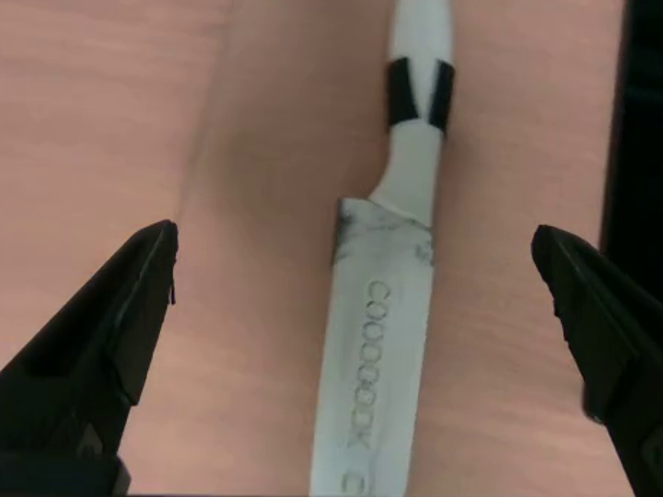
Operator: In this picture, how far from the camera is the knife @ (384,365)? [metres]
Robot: 0.212 m.
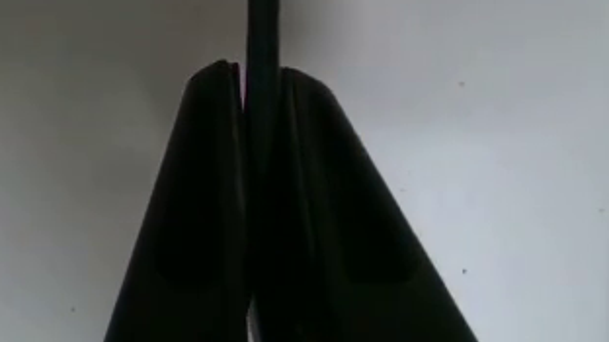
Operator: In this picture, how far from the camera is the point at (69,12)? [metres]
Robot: 0.151 m.
